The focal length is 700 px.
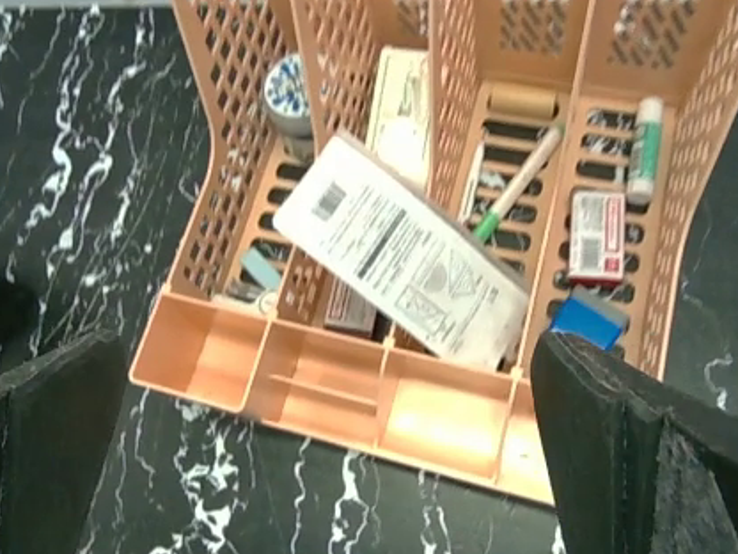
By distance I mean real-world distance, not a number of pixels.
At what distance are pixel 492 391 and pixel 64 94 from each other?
0.494 metres

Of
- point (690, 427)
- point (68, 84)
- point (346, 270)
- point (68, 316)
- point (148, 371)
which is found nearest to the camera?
point (690, 427)

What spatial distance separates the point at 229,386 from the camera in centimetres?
53.2

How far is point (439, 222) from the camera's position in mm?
455

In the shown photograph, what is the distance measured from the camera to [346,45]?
19.04 inches

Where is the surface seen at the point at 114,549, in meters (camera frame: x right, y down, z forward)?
(-0.188, 0.200, 0.513)

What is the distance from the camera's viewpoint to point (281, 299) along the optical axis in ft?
1.527

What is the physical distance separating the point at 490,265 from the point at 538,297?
63 millimetres

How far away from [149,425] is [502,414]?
0.269 m

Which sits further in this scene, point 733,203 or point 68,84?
point 68,84

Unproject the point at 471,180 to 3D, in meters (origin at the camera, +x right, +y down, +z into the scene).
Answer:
(0.080, -0.077, 0.551)

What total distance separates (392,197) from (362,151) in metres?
0.035

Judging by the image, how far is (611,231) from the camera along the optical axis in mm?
506

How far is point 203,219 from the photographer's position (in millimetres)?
510

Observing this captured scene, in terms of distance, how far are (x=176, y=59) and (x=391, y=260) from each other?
352mm

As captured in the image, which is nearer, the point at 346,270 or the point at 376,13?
the point at 346,270

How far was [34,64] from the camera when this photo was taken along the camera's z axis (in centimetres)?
68.3

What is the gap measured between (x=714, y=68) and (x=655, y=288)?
0.149 meters

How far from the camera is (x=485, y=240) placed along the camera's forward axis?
531mm

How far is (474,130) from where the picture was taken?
566mm

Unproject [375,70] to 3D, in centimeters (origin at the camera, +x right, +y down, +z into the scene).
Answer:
(0.5, -16.5, 55.3)

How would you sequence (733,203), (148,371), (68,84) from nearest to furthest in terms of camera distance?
(148,371), (733,203), (68,84)

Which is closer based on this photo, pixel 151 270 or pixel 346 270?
pixel 346 270
